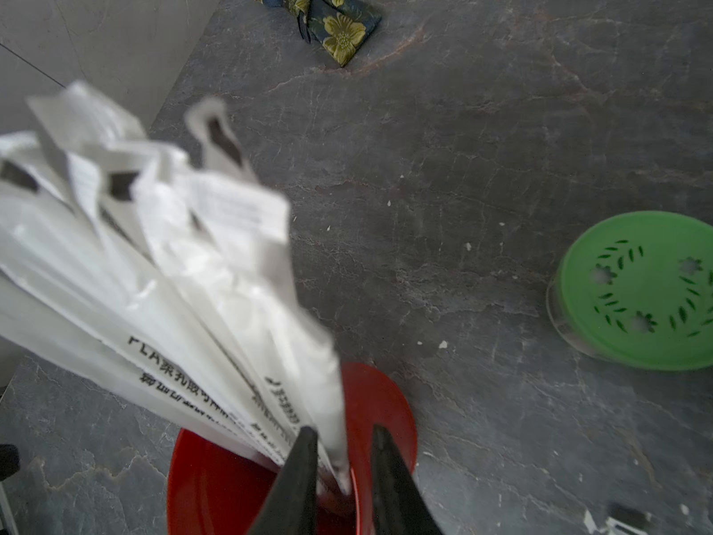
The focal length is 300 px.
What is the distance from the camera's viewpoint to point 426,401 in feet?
0.678

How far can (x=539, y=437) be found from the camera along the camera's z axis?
18.1cm

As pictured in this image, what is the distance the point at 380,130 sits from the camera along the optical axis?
0.891 ft

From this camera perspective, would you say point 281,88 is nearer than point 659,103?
No

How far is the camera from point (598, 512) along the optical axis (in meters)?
0.165

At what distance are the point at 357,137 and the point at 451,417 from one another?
0.751ft

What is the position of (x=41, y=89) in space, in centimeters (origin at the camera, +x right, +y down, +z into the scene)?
(-40.7, -21.5, 37.3)

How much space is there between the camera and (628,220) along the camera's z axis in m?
0.147

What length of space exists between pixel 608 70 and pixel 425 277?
0.599 feet

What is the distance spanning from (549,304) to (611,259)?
1.74 inches

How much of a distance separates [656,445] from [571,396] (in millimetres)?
40

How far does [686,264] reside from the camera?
0.136 m

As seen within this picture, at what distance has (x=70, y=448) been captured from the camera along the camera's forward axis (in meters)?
0.329

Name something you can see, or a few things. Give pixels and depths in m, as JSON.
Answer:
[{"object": "green-lidded jar", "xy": [657, 290], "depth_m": 0.138}]

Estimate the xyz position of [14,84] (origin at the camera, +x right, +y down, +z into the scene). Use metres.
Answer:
(-0.422, -0.211, 0.353)

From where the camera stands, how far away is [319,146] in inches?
11.56
